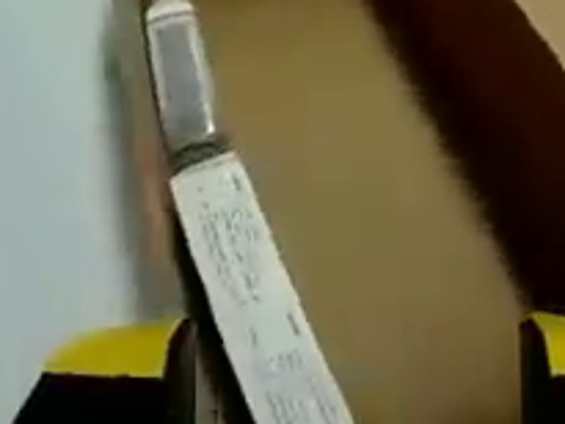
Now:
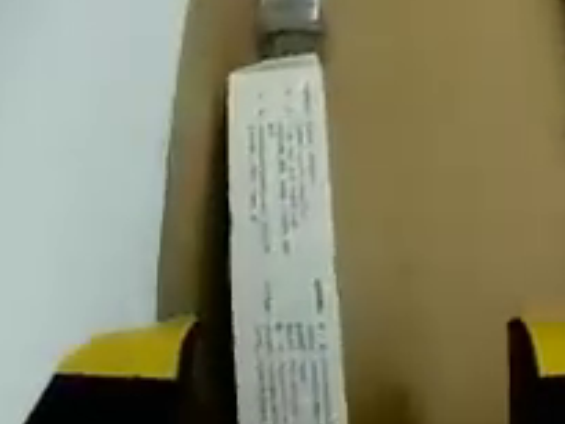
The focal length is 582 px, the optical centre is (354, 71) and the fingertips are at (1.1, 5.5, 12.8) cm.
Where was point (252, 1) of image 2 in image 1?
[158, 127]
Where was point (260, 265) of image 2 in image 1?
[240, 315]
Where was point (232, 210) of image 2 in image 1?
[204, 281]
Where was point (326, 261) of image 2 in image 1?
[291, 299]
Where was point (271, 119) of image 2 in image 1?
[213, 207]
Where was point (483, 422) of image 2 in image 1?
[446, 393]
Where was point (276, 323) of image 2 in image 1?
[268, 356]
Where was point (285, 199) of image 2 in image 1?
[243, 262]
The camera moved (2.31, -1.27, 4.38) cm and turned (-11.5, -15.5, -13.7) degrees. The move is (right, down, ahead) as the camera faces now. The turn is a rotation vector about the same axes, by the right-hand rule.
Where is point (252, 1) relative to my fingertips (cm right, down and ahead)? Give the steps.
Match in image 1: (158, 127)
Lens distortion: too large to triangulate
Depth by eye ≈ 21.5 cm
Right of the camera = (x - centre x) * depth / focal length = (252 - 354) * 21.5 / 582 = -3.8 cm
Down from the camera = (y - centre y) * depth / focal length = (1 - 71) * 21.5 / 582 = -2.6 cm
Offset = (right, down, depth) - fingertips = (-3.8, -2.6, 21.5) - (1.1, 5.5, 12.8) = (-4.9, -8.1, 8.7) cm
Between the fingers? no
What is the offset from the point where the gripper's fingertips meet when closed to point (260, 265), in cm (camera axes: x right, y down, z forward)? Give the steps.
Match in image 1: (240, 315)
Lens distortion: too large to triangulate
Depth by eye ≈ 14.0 cm
Right of the camera ≈ -2.4 cm
Down from the camera ≈ 4.9 cm
Offset = (right, down, depth) - fingertips = (-2.4, 4.9, 14.0) - (1.1, 5.5, 12.8) = (-3.5, -0.6, 1.2) cm
Between the fingers? maybe
